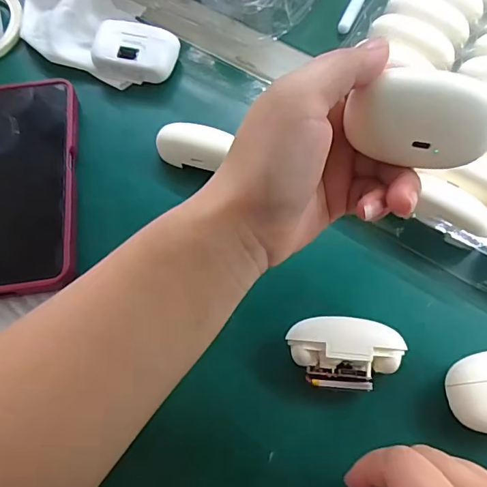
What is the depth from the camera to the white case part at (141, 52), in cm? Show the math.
Opposite edges: (90, 51), (180, 51)
Real span parallel to the image plane: about 7.0 cm
Apparent span = 180 - 90 = 90 px
Focal length: about 460 px
Depth = focal length * real span / apparent span = 460 * 7.0 / 90 = 35.8 cm
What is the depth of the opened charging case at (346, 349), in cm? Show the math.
Opposite edges: (285, 339), (408, 349)
Real span parallel to the image plane: about 7.1 cm
Apparent span = sqrt((408 - 285)^2 + (349 - 339)^2) = 123 px
Depth = focal length * real span / apparent span = 460 * 7.1 / 123 = 26.6 cm
